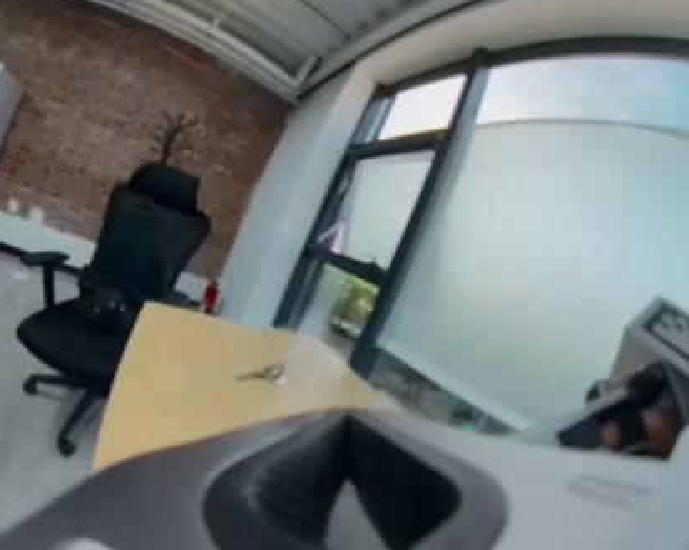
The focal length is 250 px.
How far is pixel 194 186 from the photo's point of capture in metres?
1.042

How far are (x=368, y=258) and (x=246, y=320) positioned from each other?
1007 millimetres

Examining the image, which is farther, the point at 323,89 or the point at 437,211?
the point at 323,89

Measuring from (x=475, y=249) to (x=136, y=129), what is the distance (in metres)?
2.936

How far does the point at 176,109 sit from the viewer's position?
6.434 feet

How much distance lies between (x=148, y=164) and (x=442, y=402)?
1.707m

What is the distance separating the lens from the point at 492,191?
3.413 feet

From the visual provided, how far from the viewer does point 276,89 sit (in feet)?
7.783

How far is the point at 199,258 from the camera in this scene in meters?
2.493

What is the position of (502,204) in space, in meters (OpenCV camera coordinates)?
(0.692, -0.314, 0.989)

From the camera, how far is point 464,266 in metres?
1.055

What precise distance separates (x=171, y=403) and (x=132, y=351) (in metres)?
0.166

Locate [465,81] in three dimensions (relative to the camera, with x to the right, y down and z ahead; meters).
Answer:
(0.702, -1.137, 1.191)

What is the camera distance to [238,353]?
0.594 metres

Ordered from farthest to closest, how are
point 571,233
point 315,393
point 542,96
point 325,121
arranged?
point 325,121
point 542,96
point 571,233
point 315,393

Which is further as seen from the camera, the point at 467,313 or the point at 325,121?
the point at 325,121

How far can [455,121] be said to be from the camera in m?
1.168

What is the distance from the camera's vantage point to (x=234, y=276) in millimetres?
2211

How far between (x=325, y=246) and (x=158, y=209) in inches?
43.69

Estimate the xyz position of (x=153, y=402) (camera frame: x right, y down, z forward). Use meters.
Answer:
(-0.300, 0.196, 0.311)

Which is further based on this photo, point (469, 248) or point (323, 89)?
point (323, 89)

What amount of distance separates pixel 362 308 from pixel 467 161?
1039 mm

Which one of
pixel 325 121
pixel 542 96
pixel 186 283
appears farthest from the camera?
pixel 186 283
